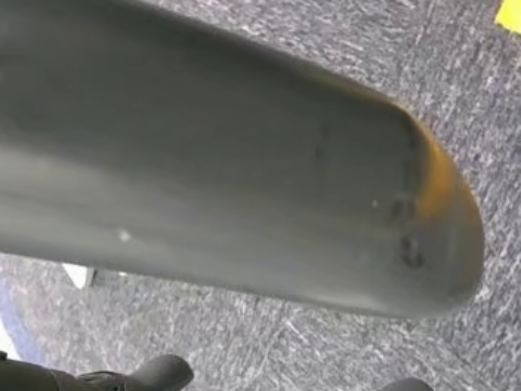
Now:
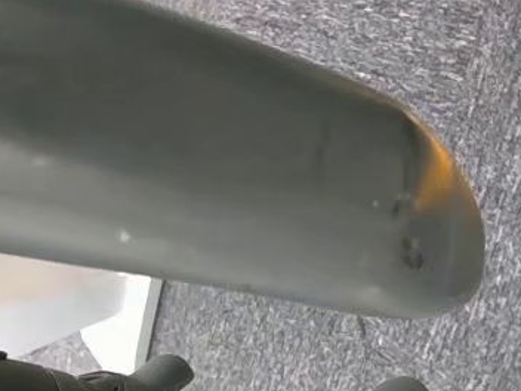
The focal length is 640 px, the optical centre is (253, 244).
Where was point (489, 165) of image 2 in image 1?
[428, 92]
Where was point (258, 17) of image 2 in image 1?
out of view
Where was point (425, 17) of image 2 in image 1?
out of view
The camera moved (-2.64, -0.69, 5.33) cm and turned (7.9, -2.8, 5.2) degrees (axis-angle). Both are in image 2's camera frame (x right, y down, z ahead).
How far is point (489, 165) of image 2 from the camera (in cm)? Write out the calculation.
Match in image 1: (428, 92)
Lens distortion: small
Corrected for the turn = (428, 92) rotated by (-7.9, 2.8, -5.2) degrees = (447, 165)
Parallax in x = 447 - 489 = -42 px
Pixels from centre = 447 - 253 = 194 px
Depth = (focal length * move right - pixels from centre * move ahead) / parallax = (640 * (-2.64) - 194 * 5.33) / (-42) = (-1689.6 - 1034.02) / (-42) = -2723.62 / (-42) = 64.8 cm
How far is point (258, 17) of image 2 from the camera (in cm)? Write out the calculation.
Match in image 1: out of view, so can't triangulate
Depth ~ 90.4 cm
